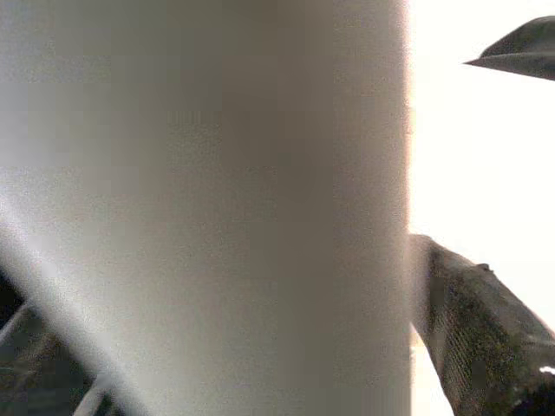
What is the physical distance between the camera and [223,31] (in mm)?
65

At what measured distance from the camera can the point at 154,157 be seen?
0.069 meters

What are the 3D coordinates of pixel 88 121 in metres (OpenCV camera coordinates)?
(-0.038, -0.017, 0.069)

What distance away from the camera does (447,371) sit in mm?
70

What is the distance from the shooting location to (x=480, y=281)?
0.069 meters

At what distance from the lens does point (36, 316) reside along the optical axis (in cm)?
6.7

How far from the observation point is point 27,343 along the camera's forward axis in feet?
0.207

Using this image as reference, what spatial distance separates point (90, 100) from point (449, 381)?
91mm

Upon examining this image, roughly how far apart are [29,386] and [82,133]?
0.153ft

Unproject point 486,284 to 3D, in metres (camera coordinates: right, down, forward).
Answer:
(0.039, 0.015, 0.068)

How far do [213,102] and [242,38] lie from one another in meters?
0.015

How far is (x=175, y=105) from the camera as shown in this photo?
61 millimetres

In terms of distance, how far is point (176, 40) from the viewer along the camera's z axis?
0.063 metres

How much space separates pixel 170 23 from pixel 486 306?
0.252ft

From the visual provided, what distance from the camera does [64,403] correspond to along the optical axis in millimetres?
63

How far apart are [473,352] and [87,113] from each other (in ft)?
0.282

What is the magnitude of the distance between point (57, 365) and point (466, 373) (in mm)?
75

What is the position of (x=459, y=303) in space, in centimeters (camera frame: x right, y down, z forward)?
(3.4, 1.9, 6.8)
